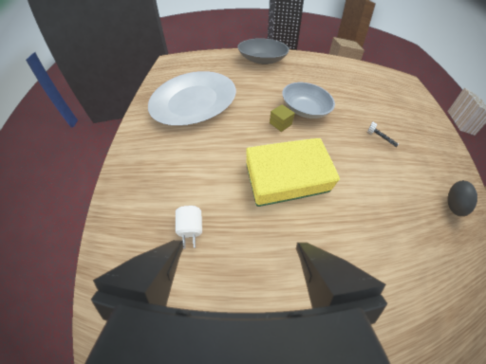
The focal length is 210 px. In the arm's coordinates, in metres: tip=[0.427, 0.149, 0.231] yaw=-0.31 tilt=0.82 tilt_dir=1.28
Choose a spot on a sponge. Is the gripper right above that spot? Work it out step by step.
Sponge: at (289, 171)
Spot straight below the gripper: (242, 269)
Error right in the image ≈ 0.058 m
Error up in the image ≈ 0.111 m
Image right, in the arm's axes = (cos(yaw), sin(yaw)) = (cos(-0.31), sin(-0.31)) = (0.952, -0.305)
Image up, in the arm's axes = (-sin(yaw), cos(yaw)) = (0.305, 0.952)
Move = error right × image right + error up × image up = 0.058 × (0.952, -0.305) + 0.111 × (0.305, 0.952) = (0.089, 0.088) m
New position = tip + move = (0.427, 0.149) + (0.089, 0.088) = (0.516, 0.237) m
Length of the move = √(0.089² + 0.088²) = 0.125 m
Lined up (within 0.02 m)? 0.125 ≥ 0.02, so no
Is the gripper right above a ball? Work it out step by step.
Ball: at (462, 198)
Spot straight below the gripper: (242, 269)
Error right in the image ≈ 0.373 m
Error up in the image ≈ 0.056 m
Image right, in the arm's axes = (cos(yaw), sin(yaw)) = (cos(-0.31), sin(-0.31)) = (0.952, -0.305)
Image up, in the arm's axes = (-sin(yaw), cos(yaw)) = (0.305, 0.952)
Move = error right × image right + error up × image up = 0.373 × (0.952, -0.305) + 0.056 × (0.305, 0.952) = (0.372, -0.060) m
New position = tip + move = (0.427, 0.149) + (0.372, -0.060) = (0.799, 0.089) m
Length of the move = √(0.372² + (-0.060)²) = 0.377 m
Lined up (within 0.02 m)? 0.377 ≥ 0.02, so no
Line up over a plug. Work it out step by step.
Plug: at (188, 223)
Spot straight below the gripper: (242, 269)
Error right in the image ≈ -0.061 m
Error up in the image ≈ 0.048 m
Image right, in the arm's axes = (cos(yaw), sin(yaw)) = (cos(-0.31), sin(-0.31)) = (0.952, -0.305)
Image up, in the arm's axes = (-sin(yaw), cos(yaw)) = (0.305, 0.952)
Move = error right × image right + error up × image up = -0.061 × (0.952, -0.305) + 0.048 × (0.305, 0.952) = (-0.043, 0.064) m
New position = tip + move = (0.427, 0.149) + (-0.043, 0.064) = (0.384, 0.213) m
Length of the move = √((-0.043)² + 0.064²) = 0.077 m
Already lined up (within 0.02 m)? 0.077 ≥ 0.02, so no
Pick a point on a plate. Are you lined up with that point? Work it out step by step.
Plate: at (191, 98)
Spot straight below the gripper: (242, 269)
Error right in the image ≈ -0.102 m
Error up in the image ≈ 0.303 m
Image right, in the arm's axes = (cos(yaw), sin(yaw)) = (cos(-0.31), sin(-0.31)) = (0.952, -0.305)
Image up, in the arm's axes = (-sin(yaw), cos(yaw)) = (0.305, 0.952)
Move = error right × image right + error up × image up = -0.102 × (0.952, -0.305) + 0.303 × (0.305, 0.952) = (-0.005, 0.320) m
New position = tip + move = (0.427, 0.149) + (-0.005, 0.320) = (0.422, 0.469) m
Length of the move = √((-0.005)² + 0.320²) = 0.320 m
Lined up (within 0.02 m)? 0.320 ≥ 0.02, so no
